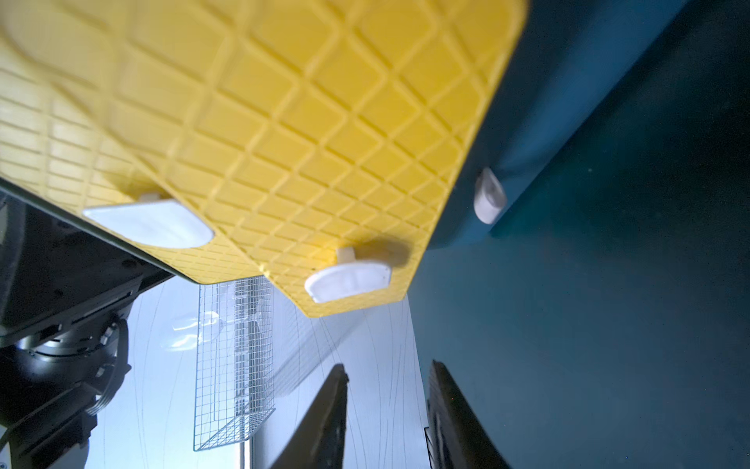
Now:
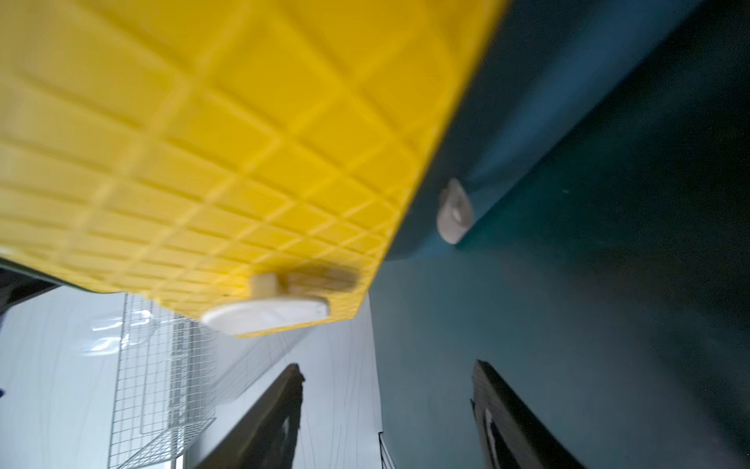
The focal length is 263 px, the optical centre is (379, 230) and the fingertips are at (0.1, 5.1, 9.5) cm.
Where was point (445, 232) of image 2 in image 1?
[481, 215]
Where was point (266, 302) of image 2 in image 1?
[352, 264]
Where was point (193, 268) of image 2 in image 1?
[302, 241]
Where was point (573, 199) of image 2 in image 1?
[596, 177]
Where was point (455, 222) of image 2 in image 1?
[490, 204]
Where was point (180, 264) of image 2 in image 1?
[295, 237]
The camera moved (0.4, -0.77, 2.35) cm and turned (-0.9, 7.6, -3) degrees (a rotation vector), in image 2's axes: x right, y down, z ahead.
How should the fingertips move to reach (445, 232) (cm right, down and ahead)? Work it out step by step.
In image 1: (481, 215)
Lens distortion: small
Corrected for the turn = (481, 215) rotated by (0.9, -7.6, 3) degrees = (443, 216)
Parallax in y = 216 - 232 = -16 px
Pixels from centre = 216 - 230 = -14 px
Depth = (focal length * move down - pixels from centre * move ahead) / parallax = (263 * (-0.77) - (-14) * 2.35) / (-16) = (-202.51 - (-32.9)) / (-16) = -169.61 / (-16) = 10.6 cm
Right of the camera = (x - centre x) * depth / focal length = (445 - 379) * 10.6 / 263 = 2.7 cm
Down from the camera = (y - centre y) * depth / focal length = (232 - 230) * 10.6 / 263 = 0.1 cm
Offset = (right, down, depth) - fingertips = (2.7, 0.1, 10.6) - (0.1, 5.1, 9.5) = (2.6, -5.0, 1.1) cm
Between the fingers? no
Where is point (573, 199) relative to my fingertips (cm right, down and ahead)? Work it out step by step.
In image 1: (596, 177)
Lens distortion: small
Corrected for the turn = (596, 177) rotated by (0.9, -7.6, 3) degrees = (546, 187)
Parallax in x = 546 - 573 = -27 px
Pixels from centre = 546 - 379 = 167 px
Depth = (focal length * move right - pixels from centre * move ahead) / parallax = (263 * 0.4 - 167 * 2.35) / (-27) = (105.2 - 392.45) / (-27) = -287.25 / (-27) = 10.6 cm
Right of the camera = (x - centre x) * depth / focal length = (573 - 379) * 10.6 / 263 = 7.8 cm
Down from the camera = (y - centre y) * depth / focal length = (199 - 230) * 10.6 / 263 = -1.2 cm
Offset = (right, down, depth) - fingertips = (7.8, -1.2, 10.6) - (0.1, 5.1, 9.5) = (7.7, -6.3, 1.1) cm
Between the fingers? no
